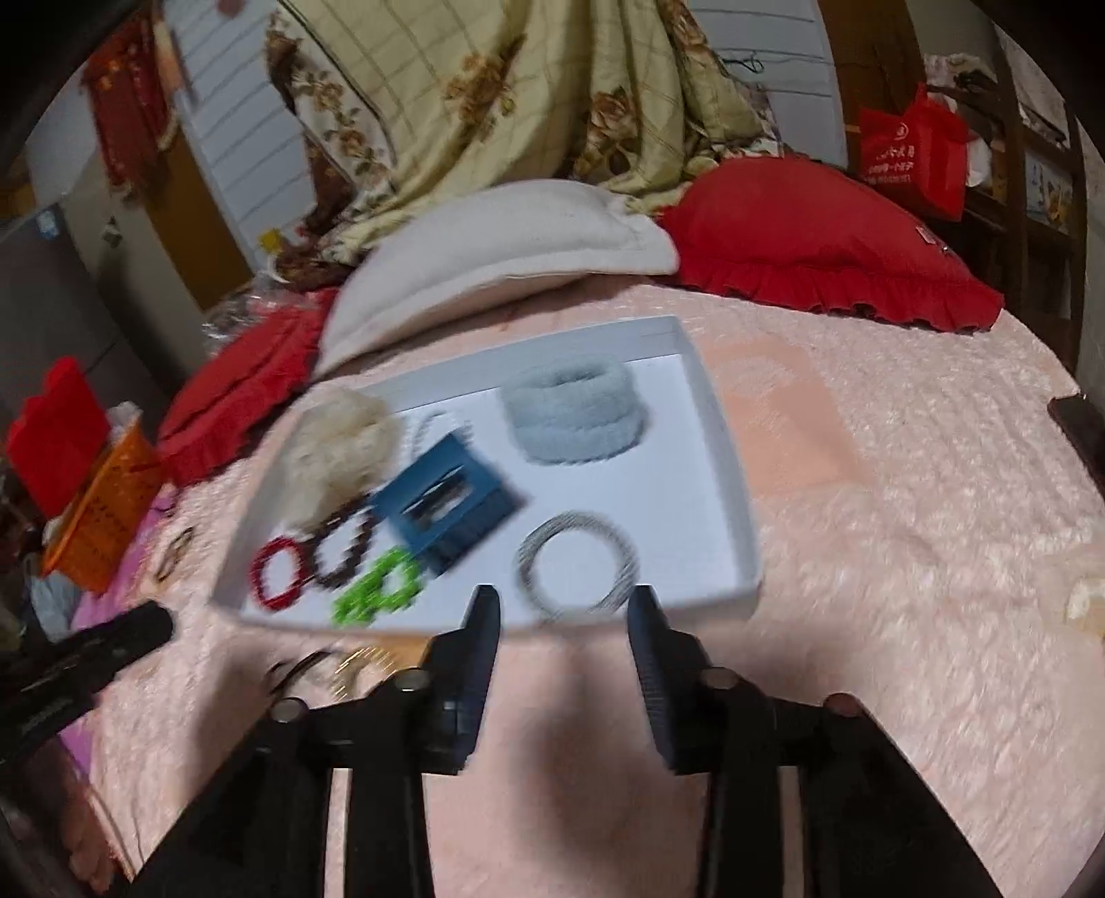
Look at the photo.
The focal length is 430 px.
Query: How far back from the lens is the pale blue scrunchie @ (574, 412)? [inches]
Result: 8.8 inches.
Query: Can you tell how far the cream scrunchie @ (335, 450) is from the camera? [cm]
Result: 27.2 centimeters.
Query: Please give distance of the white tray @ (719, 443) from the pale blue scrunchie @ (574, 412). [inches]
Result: 3.1 inches.
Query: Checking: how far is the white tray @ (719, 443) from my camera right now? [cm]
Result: 20.9 centimeters.
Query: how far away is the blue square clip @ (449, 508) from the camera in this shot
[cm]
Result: 22.3 centimeters.
